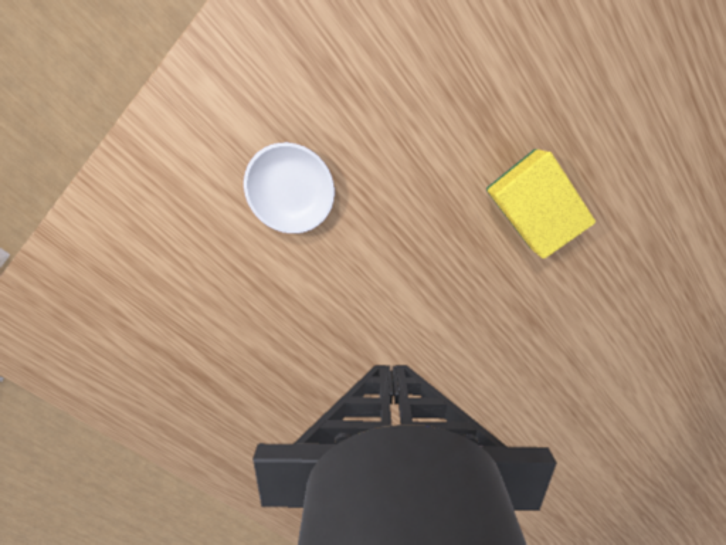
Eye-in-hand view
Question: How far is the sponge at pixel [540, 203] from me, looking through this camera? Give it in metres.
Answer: About 0.36 m

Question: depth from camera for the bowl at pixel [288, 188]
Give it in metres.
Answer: About 0.38 m

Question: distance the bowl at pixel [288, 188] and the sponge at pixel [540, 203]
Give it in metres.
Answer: About 0.27 m

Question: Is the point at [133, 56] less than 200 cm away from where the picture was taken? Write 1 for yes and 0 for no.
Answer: 1

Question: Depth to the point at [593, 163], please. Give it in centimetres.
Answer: About 38 cm

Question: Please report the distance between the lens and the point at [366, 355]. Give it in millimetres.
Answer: About 492 mm

